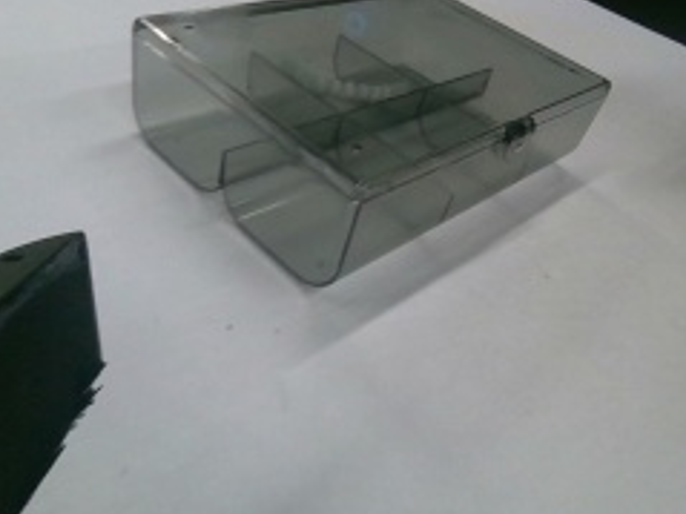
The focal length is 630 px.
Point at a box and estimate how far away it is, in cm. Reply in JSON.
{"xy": [314, 113], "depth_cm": 26.5}
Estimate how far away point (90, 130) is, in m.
0.260
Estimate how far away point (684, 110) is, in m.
0.425
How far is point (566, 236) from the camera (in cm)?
27.8
